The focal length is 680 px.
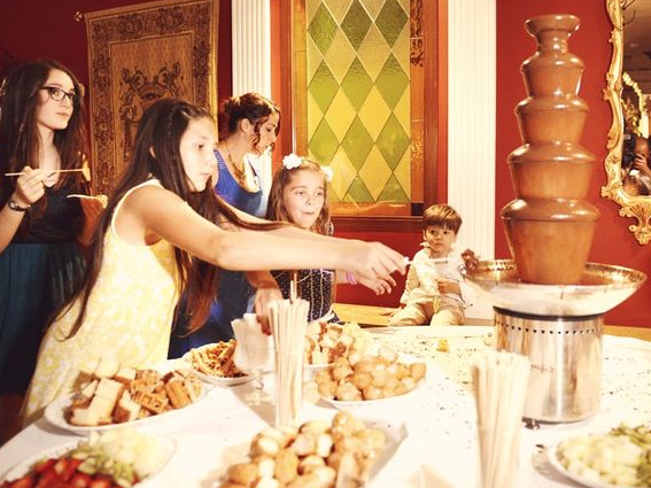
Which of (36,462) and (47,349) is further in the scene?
(47,349)

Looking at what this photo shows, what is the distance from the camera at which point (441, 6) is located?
4.70m

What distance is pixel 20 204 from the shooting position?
2472 mm

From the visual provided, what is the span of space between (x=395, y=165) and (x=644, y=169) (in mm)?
1646

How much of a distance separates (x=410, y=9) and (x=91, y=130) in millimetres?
3310

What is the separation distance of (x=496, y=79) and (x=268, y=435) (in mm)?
3915

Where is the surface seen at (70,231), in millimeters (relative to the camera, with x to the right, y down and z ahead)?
(-1043, -52, 2756)

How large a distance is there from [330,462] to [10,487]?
509mm

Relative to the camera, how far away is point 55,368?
189 centimetres

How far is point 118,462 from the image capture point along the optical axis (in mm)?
1119

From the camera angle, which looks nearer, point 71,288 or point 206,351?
point 206,351

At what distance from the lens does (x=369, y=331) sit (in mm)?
2472

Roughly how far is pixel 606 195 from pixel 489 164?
76 cm

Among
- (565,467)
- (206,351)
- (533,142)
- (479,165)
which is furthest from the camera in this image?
(479,165)

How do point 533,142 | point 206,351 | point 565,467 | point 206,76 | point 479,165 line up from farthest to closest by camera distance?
point 206,76 > point 479,165 > point 206,351 > point 533,142 > point 565,467

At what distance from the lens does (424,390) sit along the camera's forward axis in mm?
1674

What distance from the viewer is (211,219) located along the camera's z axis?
2.25m

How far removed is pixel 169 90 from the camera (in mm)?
5926

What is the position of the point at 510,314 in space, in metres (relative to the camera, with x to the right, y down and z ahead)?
(0.39, 0.15, 1.43)

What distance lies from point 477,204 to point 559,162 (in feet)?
10.8

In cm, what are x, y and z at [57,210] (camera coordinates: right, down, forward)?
(-107, -13, 268)

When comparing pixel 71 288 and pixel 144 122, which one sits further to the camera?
pixel 71 288

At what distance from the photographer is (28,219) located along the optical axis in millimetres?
2667
